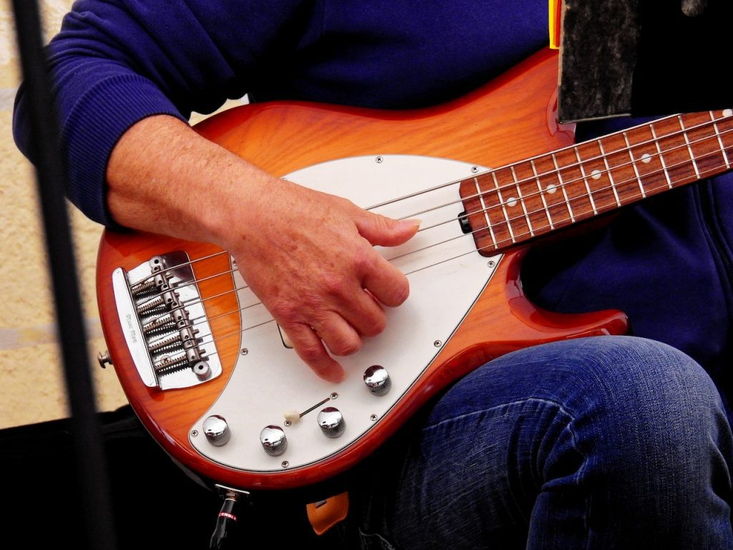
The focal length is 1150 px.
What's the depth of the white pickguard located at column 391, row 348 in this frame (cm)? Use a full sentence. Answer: Seen from the camera, the white pickguard located at column 391, row 348 lies at a depth of 95.5 cm.
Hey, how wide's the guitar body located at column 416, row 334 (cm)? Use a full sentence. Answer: The guitar body located at column 416, row 334 measures 29.8 cm across.
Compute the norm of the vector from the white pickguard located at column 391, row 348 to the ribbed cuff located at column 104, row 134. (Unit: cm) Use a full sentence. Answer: distance from the white pickguard located at column 391, row 348 to the ribbed cuff located at column 104, row 134 is roughly 29.8 cm
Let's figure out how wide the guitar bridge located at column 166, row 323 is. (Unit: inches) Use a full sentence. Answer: A gripper closing on the guitar bridge located at column 166, row 323 needs an opening of about 2.7 in.
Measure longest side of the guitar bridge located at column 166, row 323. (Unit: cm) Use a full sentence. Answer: From one end to the other, the guitar bridge located at column 166, row 323 is roughly 10.9 cm.
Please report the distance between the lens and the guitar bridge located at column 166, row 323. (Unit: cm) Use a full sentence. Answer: Relative to the camera, the guitar bridge located at column 166, row 323 sits at a depth of 95.4 cm.
